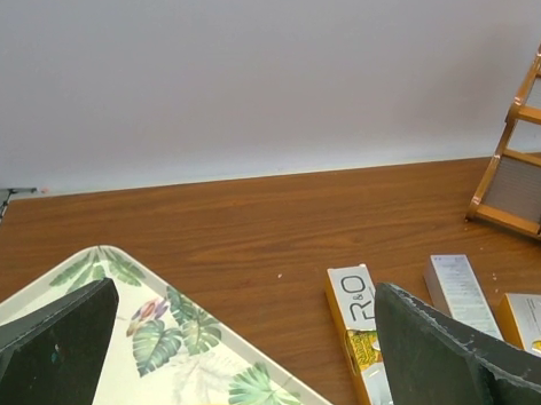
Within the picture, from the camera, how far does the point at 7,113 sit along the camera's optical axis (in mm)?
636

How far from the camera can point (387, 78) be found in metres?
0.683

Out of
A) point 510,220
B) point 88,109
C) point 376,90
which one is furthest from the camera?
point 376,90

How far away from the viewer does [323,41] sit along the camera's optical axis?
2.077 feet

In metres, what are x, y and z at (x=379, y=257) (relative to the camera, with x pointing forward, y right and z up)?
(0.584, 0.143, -0.073)

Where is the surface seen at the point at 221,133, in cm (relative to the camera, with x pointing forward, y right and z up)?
(70.4, -7.6, 10.8)

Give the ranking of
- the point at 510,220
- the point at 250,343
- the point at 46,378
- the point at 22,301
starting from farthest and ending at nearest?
the point at 510,220 → the point at 22,301 → the point at 250,343 → the point at 46,378

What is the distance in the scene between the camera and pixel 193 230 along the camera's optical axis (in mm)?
627

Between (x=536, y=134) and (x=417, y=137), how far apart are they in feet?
0.696

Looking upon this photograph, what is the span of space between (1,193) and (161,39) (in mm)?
367

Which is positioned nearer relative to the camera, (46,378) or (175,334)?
(46,378)

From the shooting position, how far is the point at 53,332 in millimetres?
103

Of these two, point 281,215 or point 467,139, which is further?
point 467,139

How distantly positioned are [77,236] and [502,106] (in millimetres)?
699

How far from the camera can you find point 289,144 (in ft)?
2.413

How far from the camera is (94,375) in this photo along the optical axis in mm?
128

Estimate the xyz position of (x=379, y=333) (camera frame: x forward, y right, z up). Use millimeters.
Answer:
(141, 35, -42)

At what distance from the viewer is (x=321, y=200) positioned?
2.211ft

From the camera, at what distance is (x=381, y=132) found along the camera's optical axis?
29.28 inches

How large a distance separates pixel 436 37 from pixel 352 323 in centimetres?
43.9

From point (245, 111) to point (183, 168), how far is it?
14.3 cm

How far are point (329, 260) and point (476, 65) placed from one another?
387mm
